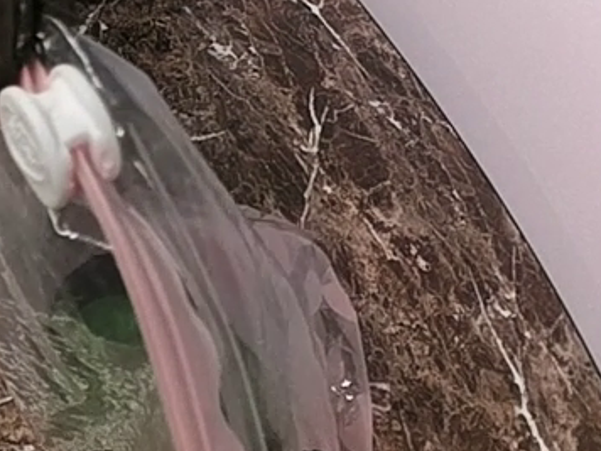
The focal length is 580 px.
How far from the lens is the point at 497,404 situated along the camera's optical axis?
482mm

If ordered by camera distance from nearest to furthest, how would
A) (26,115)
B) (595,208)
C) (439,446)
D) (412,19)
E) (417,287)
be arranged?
(26,115) → (439,446) → (417,287) → (595,208) → (412,19)

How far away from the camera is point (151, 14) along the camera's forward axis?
0.49 meters

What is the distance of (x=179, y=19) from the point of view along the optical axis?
1.652 ft

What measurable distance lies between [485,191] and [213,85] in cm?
31.9

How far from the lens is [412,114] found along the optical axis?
613 millimetres

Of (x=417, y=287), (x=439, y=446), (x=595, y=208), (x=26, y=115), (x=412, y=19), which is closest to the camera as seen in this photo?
(x=26, y=115)

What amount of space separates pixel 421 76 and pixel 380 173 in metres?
0.21

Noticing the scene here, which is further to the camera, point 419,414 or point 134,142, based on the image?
point 419,414

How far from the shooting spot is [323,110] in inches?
21.26

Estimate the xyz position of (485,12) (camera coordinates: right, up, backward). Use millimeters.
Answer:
(213, 231, -596)

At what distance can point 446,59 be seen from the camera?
0.65 meters

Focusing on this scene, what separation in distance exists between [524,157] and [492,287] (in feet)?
0.54

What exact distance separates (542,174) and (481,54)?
149mm

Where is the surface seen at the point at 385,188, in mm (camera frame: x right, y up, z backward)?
(79, 34, -531)

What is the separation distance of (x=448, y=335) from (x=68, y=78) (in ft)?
1.53

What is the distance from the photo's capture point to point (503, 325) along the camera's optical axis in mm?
532

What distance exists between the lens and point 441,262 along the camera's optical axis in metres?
0.53

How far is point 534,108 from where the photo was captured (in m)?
0.59

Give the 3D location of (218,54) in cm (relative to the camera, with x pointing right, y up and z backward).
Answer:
(-7.3, 15.5, -50.6)

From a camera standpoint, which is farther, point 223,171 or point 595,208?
point 595,208

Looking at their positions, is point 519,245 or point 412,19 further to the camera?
point 412,19

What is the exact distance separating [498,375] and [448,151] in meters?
0.24
